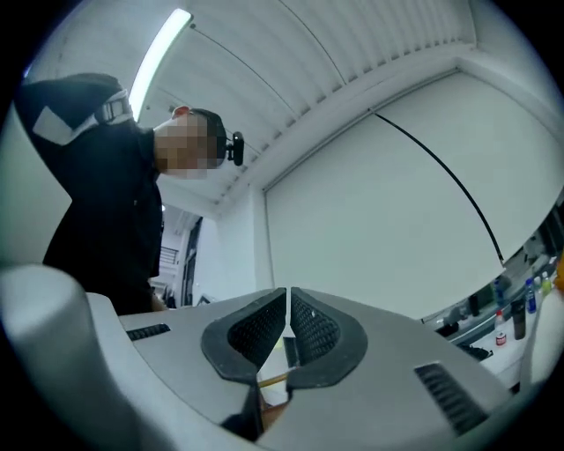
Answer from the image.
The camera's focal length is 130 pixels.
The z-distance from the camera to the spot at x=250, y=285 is 3.9 feet.
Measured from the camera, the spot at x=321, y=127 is 4.2 feet away.
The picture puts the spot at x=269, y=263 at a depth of 4.5 feet.
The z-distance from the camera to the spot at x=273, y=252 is 4.6 feet.
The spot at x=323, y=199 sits 3.9 feet from the camera.
